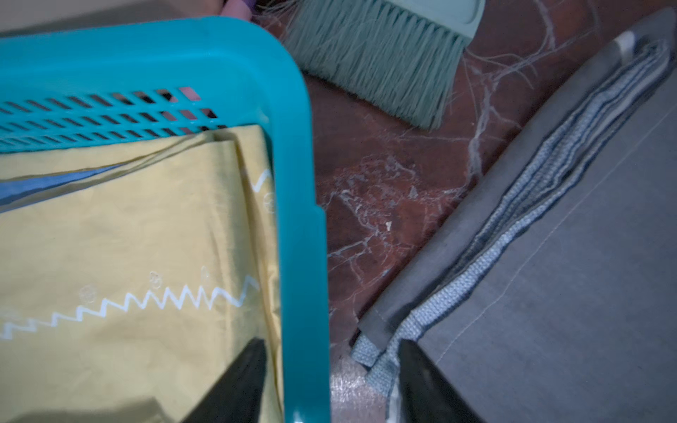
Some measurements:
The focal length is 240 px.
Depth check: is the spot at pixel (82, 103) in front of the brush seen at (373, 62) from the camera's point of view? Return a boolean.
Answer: true
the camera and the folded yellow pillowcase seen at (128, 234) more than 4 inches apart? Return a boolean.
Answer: true
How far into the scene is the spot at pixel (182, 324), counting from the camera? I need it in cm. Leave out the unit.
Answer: 14.3
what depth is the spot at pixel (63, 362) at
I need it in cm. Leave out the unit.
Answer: 15.9
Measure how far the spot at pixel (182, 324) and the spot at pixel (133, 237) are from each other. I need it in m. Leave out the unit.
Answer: 0.058
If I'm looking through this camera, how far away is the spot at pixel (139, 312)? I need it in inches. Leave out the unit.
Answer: 5.8
